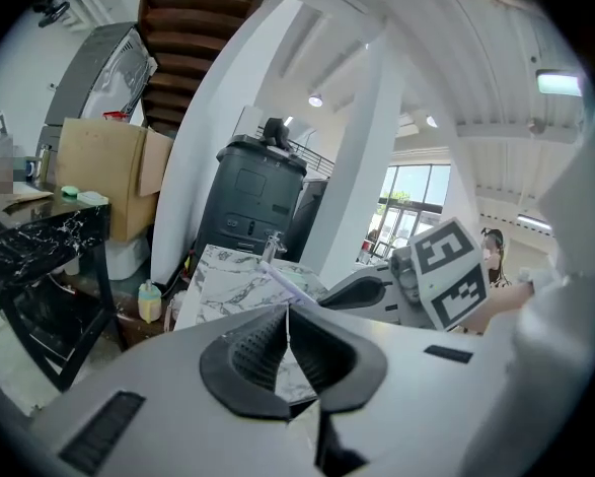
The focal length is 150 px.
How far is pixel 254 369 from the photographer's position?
0.069m

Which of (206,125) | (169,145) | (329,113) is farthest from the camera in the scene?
(329,113)

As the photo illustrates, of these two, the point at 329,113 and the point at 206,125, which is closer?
the point at 206,125

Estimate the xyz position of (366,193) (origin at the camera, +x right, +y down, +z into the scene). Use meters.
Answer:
(0.356, -0.229, 0.734)

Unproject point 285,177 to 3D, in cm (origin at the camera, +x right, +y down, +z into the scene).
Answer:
(-7.1, -37.1, 87.4)

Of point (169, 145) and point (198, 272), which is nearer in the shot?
point (198, 272)

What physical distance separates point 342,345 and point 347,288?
0.150 metres

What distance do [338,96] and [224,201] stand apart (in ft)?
20.763

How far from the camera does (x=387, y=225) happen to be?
6.176 meters

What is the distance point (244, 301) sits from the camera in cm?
52.8

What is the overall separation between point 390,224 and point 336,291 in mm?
7085

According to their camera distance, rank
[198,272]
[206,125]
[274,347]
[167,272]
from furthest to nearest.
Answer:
[167,272] > [206,125] > [198,272] > [274,347]

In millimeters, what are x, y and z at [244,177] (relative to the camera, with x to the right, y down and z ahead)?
(-288, -339, 771)

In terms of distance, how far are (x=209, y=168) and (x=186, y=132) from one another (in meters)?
0.565

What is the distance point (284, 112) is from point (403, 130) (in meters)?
4.583

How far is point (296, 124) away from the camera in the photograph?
4.826 metres

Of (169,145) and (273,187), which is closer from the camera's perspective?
(169,145)

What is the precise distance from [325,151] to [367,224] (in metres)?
6.085

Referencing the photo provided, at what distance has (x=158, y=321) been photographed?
543 mm

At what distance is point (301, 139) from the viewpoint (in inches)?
213.24

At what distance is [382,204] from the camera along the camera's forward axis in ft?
21.447

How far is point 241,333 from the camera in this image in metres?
0.067

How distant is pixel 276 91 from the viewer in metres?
3.926
